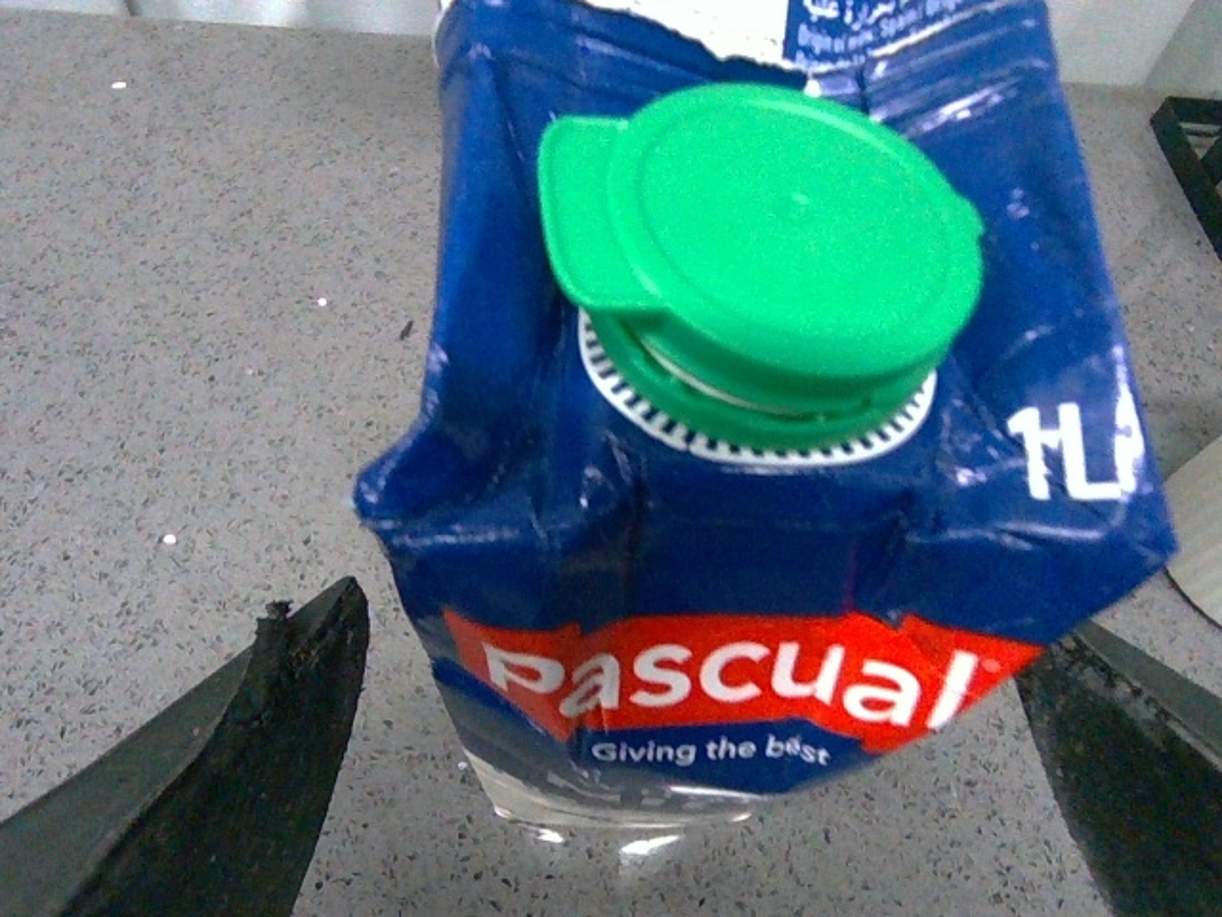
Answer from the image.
* **the green cap breadth:** 32 mm
* **the green cap depth estimate:** 55 mm
